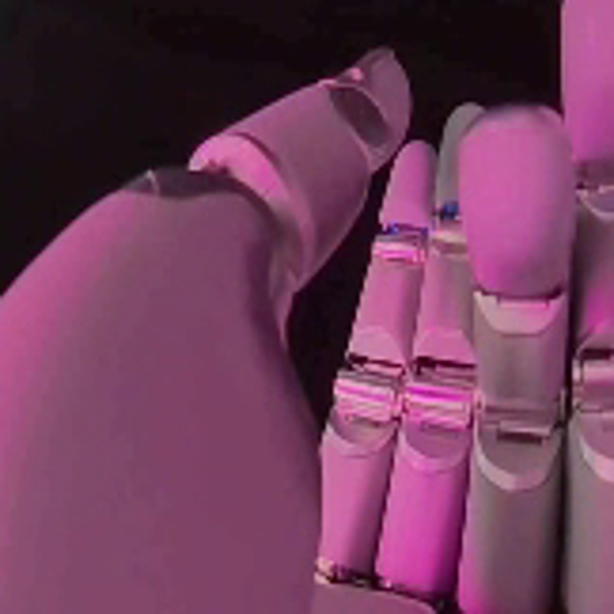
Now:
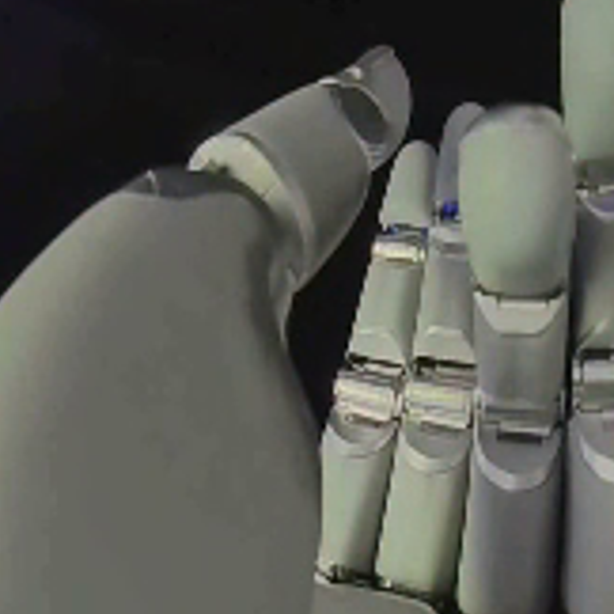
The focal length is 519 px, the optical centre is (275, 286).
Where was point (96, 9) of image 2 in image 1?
[98, 4]
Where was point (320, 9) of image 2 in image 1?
[323, 0]
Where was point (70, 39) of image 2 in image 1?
[72, 35]
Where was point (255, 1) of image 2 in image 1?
out of view
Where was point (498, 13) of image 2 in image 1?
[502, 2]
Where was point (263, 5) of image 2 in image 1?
out of view
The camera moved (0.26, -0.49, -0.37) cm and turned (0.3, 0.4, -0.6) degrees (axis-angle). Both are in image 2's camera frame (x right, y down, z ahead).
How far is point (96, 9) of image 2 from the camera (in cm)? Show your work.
In image 1: (98, 4)
Lens distortion: too large to triangulate
Depth: about 79.5 cm
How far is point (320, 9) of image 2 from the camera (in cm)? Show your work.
In image 1: (323, 0)
Lens distortion: too large to triangulate
Depth: about 71.3 cm
